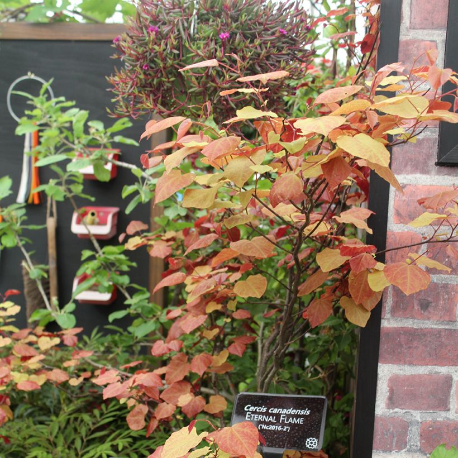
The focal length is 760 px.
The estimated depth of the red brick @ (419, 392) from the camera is 1.3 metres.
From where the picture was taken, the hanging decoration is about 1.9 metres away.
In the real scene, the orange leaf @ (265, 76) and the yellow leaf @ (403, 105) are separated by 0.2 metres, point to point.
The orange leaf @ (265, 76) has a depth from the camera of 1.1 metres.
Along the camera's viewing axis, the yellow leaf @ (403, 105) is 1.1 metres out.
